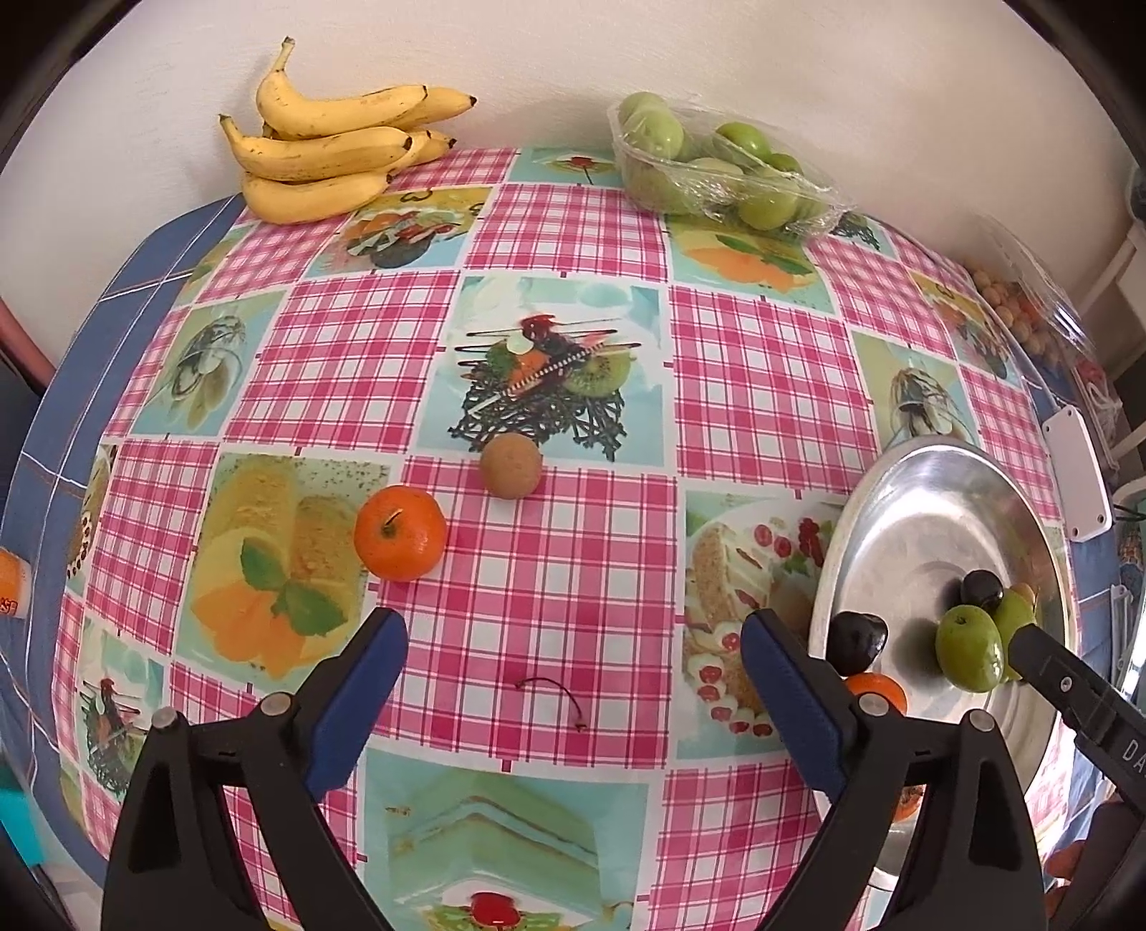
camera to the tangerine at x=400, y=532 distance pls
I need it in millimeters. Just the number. 152
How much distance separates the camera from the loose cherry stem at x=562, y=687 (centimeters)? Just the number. 15.9
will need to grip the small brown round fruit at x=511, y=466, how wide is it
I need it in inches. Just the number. 1.0
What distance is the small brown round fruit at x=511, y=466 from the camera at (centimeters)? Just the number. 17.1
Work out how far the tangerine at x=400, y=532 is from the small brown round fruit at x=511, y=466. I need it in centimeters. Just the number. 5.0
